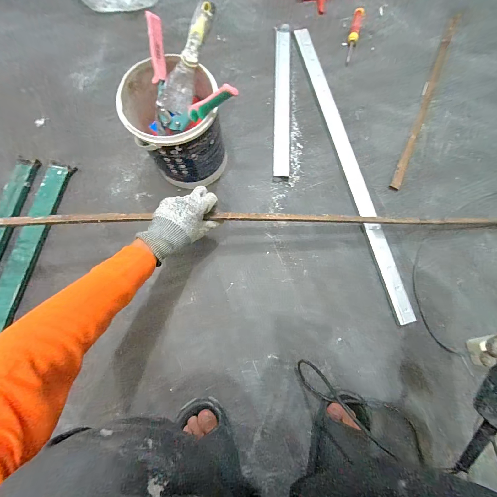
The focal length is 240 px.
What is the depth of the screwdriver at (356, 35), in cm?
70.1
